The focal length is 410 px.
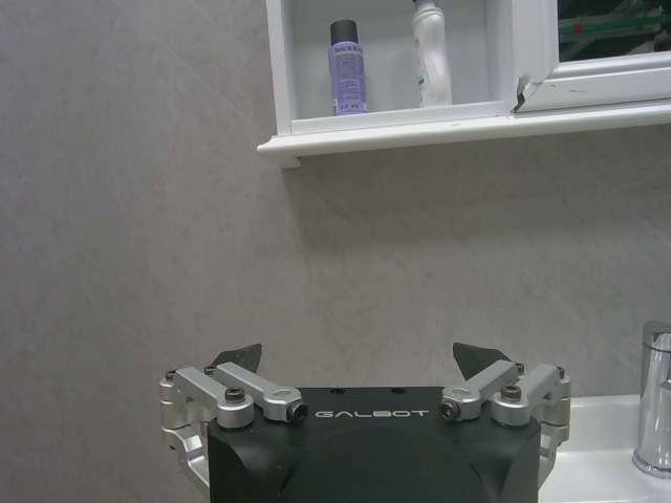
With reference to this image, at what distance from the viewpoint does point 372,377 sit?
0.62 metres

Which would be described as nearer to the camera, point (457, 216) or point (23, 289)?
point (457, 216)

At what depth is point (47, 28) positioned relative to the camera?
0.62 m

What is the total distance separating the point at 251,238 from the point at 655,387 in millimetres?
569

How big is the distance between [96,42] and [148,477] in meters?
0.68

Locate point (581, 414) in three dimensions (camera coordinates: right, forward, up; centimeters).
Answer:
(34.4, 57.9, -22.3)

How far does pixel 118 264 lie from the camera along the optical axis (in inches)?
25.22

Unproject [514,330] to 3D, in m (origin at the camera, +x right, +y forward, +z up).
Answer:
(0.256, 0.597, -0.107)

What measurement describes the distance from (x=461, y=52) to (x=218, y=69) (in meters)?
0.35

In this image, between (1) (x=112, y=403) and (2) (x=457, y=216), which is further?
(1) (x=112, y=403)

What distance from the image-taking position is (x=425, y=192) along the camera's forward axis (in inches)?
23.20

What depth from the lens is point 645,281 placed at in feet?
1.90

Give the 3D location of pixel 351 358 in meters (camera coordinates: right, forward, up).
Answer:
(0.022, 0.621, -0.153)

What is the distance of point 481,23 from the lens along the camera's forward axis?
0.56 meters

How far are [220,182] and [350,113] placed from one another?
22.8cm

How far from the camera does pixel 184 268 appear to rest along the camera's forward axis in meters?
0.63

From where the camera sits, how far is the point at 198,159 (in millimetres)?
618

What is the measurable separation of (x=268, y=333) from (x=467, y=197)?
0.35 metres

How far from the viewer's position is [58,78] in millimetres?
624

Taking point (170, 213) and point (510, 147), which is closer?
point (510, 147)

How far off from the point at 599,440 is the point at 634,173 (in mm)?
376
